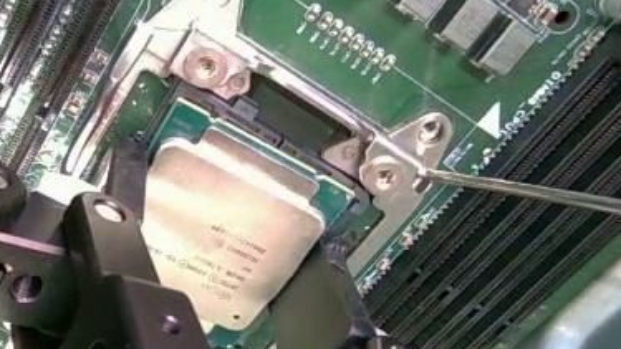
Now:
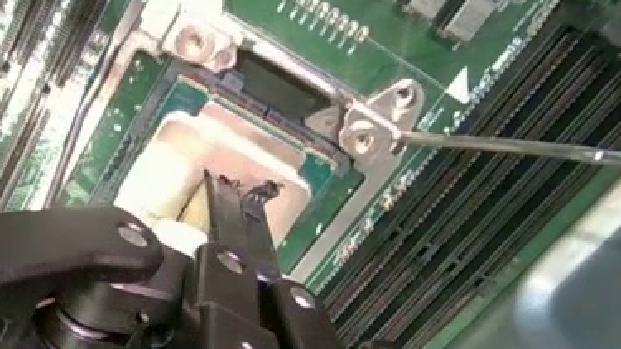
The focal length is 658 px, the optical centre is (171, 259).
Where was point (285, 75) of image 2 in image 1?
[303, 103]
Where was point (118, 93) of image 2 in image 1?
[119, 117]
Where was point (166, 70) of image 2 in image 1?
[172, 93]
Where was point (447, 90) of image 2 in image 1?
[478, 124]
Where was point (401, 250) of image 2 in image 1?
[420, 292]
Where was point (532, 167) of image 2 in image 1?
[563, 214]
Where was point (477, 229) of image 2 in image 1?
[502, 273]
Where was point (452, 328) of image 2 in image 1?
out of view
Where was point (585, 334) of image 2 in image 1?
out of view
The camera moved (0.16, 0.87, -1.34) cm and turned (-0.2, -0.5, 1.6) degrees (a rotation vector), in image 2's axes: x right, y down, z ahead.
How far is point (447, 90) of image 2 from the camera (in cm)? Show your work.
Same point in image 1: (478, 124)
Lens distortion: small
Corrected for the turn = (478, 124) rotated by (0.2, 0.5, -1.6) degrees = (481, 112)
Parallax in x = 481 - 447 = 34 px
Pixels from centre = 481 - 171 = 310 px
Depth = (focal length × move right - pixels from centre × move ahead) / parallax = (658 × 0.16 - 310 × (-1.34)) / 34 = (105.28 - (-415.4)) / 34 = 520.68 / 34 = 15.3 cm
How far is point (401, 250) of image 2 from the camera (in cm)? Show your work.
Same point in image 1: (420, 292)
Lens distortion: small
Corrected for the turn = (420, 292) rotated by (0.2, 0.5, -1.6) degrees = (427, 283)
Parallax in y = 283 - 250 = 33 px
Pixels from centre = 283 - 259 = 24 px
Depth = (focal length × move down - pixels from centre × move ahead) / parallax = (658 × 0.87 - 24 × (-1.34)) / 33 = (572.46 - (-32.16)) / 33 = 604.62 / 33 = 18.3 cm
